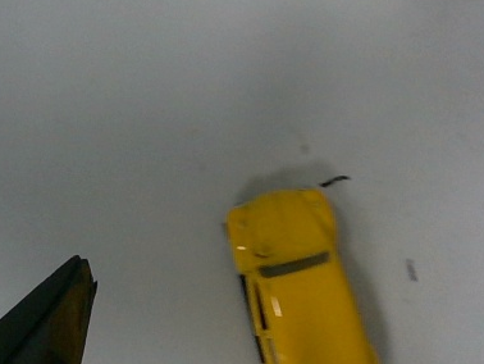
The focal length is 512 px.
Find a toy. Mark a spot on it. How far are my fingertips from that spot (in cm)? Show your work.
Where the fingertips would meet: pixel (274, 260), depth ≈ 10.0 cm
Toy: pixel (301, 313), depth ≈ 19.2 cm
Ahead = object depth − fingertip depth = 19.2 − 10.0 = 9.2 cm
Right of the fingertips ≈ 1.7 cm
Down from the fingertips ≈ 4.1 cm
Straight-line distance = √(ahead² + right² + down²) = √(9.2² + 1.7² + 4.1²) = 10.2 cm
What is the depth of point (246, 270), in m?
0.21
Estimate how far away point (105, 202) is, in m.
0.24
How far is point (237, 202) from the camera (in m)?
0.24
